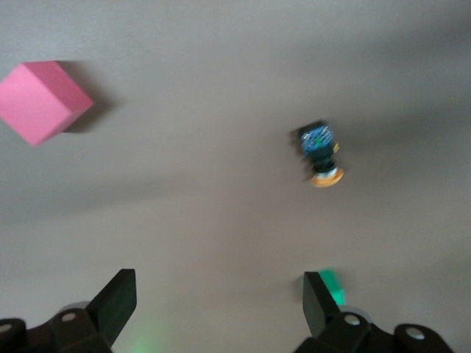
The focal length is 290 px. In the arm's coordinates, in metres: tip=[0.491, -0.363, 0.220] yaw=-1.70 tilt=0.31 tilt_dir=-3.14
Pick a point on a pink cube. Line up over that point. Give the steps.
Pink cube: at (41, 101)
Spot straight below the gripper: (221, 160)
Error right in the picture ≈ -0.173 m
Error up in the picture ≈ 0.089 m
Picture right, in the arm's axes = (cos(yaw), sin(yaw)) = (cos(-1.70), sin(-1.70)) = (-0.129, -0.992)
Picture up, in the arm's axes = (-sin(yaw), cos(yaw)) = (0.992, -0.129)
Move = error right · picture right + error up · picture up = -0.173 · (-0.129, -0.992) + 0.089 · (0.992, -0.129) = (0.111, 0.160) m
Goal = tip + move = (0.491, -0.363) + (0.111, 0.160) = (0.602, -0.203) m
Length of the move = √(0.111² + 0.160²) = 0.195 m
Lined up before the move (within 0.02 m)? 0.195 ≥ 0.02, so no
